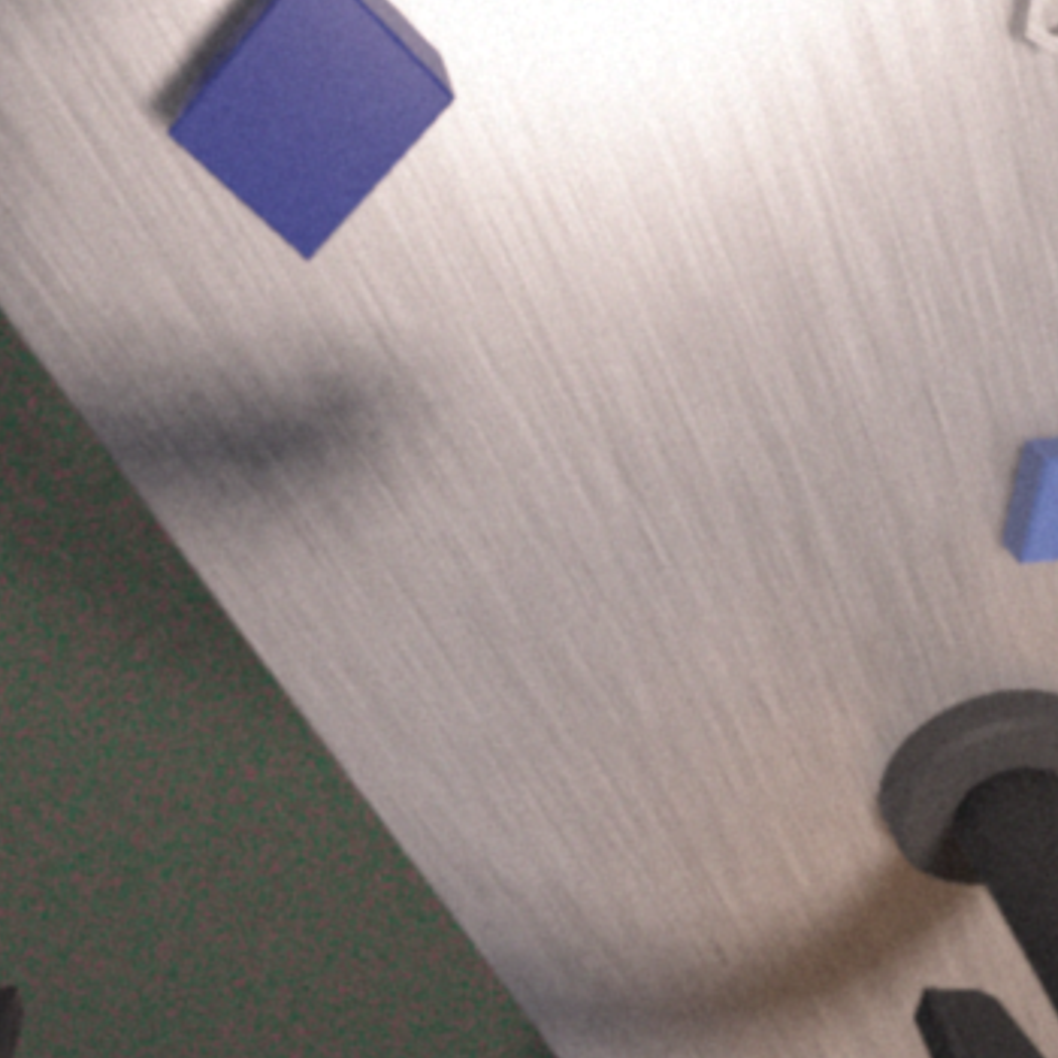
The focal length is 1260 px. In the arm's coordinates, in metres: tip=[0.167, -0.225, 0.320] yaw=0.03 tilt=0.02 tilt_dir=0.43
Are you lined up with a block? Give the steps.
Block: pixel (312, 98)
Where the gripper would land: (394, 228)
Offset right in the picture ≈ -0.022 m
Offset up in the picture ≈ 0.050 m
Picture right, in the arm's axes = (cos(yaw), sin(yaw)) = (cos(0.03), sin(0.03)) = (1.000, 0.030)
Picture up, in the arm's axes = (-sin(yaw), cos(yaw)) = (-0.030, 1.000)
Move = offset right · picture right + offset up · picture up = -0.022 · (1.000, 0.030) + 0.050 · (-0.030, 1.000) = (-0.024, 0.049) m
Goal = tip + move = (0.167, -0.225) + (-0.024, 0.049) = (0.143, -0.176) m
Distance to move = √((-0.024)² + 0.049²) = 0.055 m
Lined up (within 0.02 m)? 0.055 ≥ 0.02, so no
